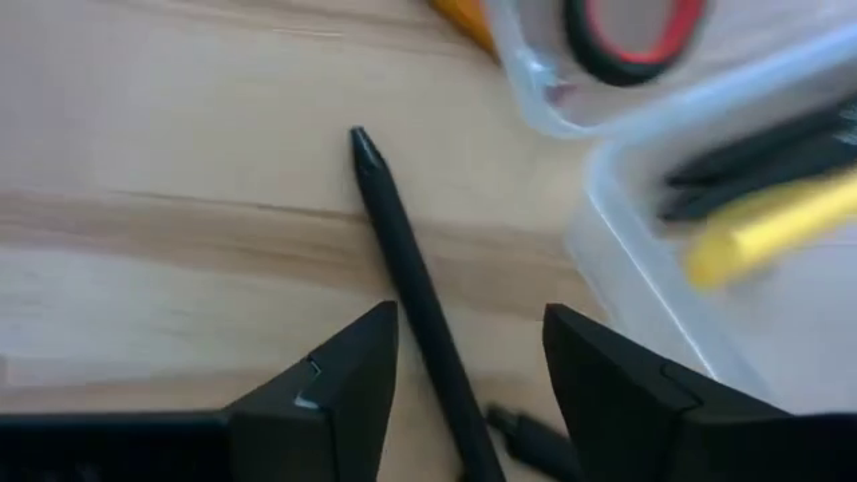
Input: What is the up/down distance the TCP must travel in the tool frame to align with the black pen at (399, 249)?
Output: 12 mm up
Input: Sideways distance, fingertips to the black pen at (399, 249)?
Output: 19 mm to the left
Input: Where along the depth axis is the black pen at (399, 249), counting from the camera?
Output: ~124 mm
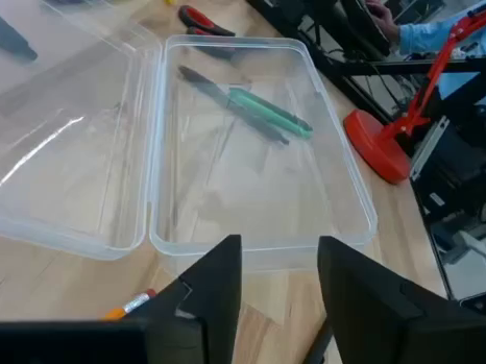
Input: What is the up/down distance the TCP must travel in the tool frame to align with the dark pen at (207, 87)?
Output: 38 mm up
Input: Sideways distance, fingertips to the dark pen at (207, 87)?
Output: 55 mm to the left
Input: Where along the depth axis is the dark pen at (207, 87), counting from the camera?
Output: ~347 mm
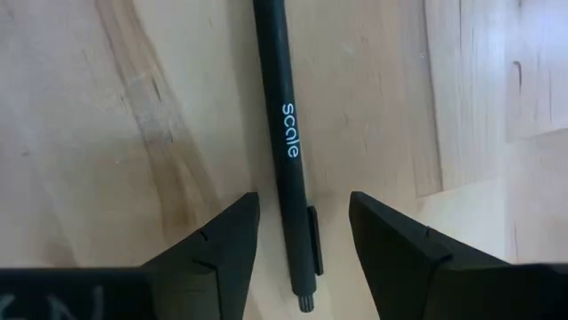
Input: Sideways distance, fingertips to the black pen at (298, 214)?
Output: 5 mm to the left
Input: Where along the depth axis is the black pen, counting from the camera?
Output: ~102 mm
